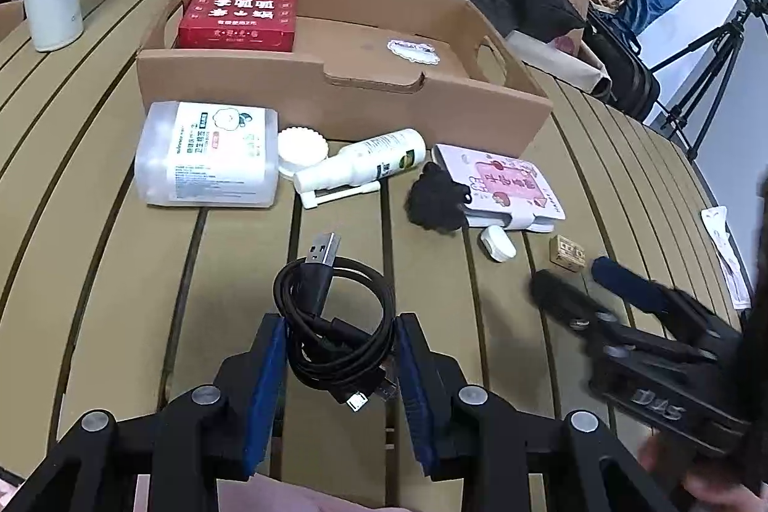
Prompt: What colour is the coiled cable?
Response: Black.

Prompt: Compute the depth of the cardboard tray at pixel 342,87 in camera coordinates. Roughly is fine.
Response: Approximately 240 mm.

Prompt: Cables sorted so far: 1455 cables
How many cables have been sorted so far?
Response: So far, 1455 cables have been sorted.

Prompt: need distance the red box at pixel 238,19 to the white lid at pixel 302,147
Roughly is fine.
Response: Approximately 152 mm.

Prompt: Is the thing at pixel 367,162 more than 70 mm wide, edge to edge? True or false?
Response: False.

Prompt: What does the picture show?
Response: A black gripper holds a coiled USB cable over a slatted table with a cardboard tray, bottles and other small items, while another gripper is at the right.

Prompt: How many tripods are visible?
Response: There is one tripod visible.

